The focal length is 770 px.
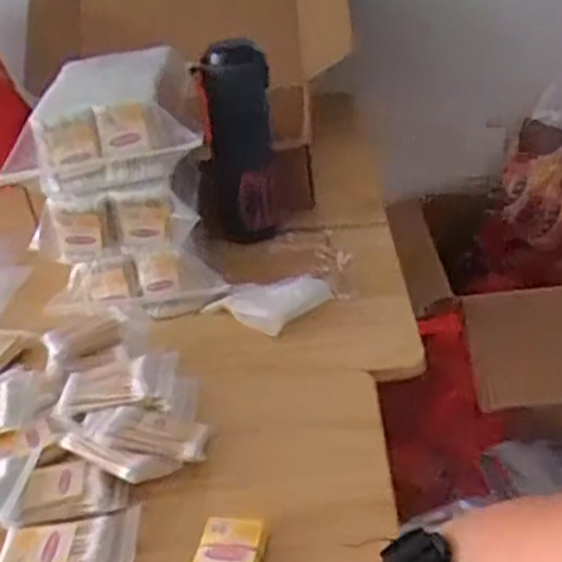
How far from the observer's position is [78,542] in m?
0.525

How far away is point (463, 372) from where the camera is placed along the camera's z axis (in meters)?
1.144

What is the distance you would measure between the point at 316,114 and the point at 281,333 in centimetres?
67.7

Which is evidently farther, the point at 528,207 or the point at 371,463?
the point at 528,207

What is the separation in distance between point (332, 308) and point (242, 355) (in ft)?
0.341

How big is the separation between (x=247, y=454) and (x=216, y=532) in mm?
94

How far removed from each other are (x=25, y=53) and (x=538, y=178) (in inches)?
34.75

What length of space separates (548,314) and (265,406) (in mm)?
625

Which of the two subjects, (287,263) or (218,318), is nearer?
(218,318)

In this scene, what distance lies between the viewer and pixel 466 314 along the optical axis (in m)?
1.090

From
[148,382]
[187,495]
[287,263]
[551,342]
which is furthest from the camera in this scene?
[551,342]

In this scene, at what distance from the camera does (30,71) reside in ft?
4.235

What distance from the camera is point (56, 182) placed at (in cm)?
70.5

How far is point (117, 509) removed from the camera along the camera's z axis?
21.73 inches

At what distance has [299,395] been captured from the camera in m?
0.659

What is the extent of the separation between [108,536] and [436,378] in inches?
27.39

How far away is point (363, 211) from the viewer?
0.938 metres

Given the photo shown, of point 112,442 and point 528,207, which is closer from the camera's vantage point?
point 112,442

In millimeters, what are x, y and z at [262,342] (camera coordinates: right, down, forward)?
(-18, 59, 736)

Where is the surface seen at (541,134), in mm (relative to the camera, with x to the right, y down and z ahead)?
(490, -276, 1438)

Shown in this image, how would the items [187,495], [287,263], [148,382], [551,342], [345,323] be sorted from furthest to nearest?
[551,342] → [287,263] → [345,323] → [148,382] → [187,495]

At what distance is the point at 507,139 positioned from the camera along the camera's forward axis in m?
1.482

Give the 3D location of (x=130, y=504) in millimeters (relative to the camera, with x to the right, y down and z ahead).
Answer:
(-108, 160, 551)
